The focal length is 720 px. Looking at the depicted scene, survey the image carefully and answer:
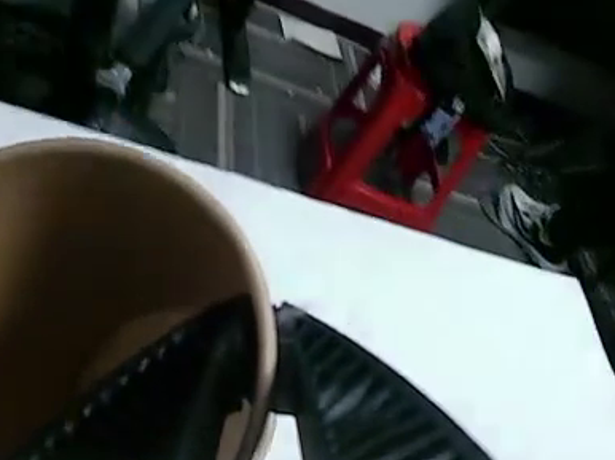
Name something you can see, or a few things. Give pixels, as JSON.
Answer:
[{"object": "paper cup", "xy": [27, 319]}]

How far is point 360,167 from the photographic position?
1590 mm

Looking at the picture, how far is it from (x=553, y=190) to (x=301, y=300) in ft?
6.32

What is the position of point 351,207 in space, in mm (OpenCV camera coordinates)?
(102, -52, 1663)

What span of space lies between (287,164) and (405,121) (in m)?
0.35

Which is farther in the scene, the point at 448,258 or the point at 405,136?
the point at 405,136

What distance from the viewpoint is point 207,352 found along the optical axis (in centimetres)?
11.7

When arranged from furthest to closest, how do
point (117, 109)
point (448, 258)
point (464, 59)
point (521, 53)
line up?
point (521, 53) → point (464, 59) → point (117, 109) → point (448, 258)

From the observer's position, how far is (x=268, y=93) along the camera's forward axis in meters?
1.92

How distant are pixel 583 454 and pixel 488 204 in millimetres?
1588

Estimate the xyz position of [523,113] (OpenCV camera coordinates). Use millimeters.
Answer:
(696, -375, 2312)

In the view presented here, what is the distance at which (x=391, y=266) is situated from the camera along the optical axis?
55.5cm

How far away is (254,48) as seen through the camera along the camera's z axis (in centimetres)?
202.6

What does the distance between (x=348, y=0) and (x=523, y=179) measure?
76.5 centimetres

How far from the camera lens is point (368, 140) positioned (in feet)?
5.08

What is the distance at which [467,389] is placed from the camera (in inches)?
19.91

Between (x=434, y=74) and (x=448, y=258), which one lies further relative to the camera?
(x=434, y=74)

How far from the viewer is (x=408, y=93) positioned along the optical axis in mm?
1465
